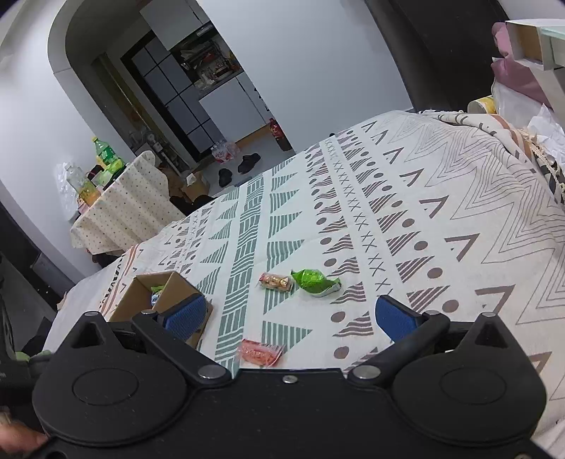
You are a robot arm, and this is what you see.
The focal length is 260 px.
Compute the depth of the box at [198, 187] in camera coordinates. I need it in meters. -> Depth: 2.190 meters.
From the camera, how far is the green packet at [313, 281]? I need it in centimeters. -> Roughly 30.8 centimeters.
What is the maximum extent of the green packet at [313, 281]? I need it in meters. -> Around 0.061 meters, longest side.
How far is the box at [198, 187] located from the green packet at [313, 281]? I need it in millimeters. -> Around 2102 millimeters, point to point.
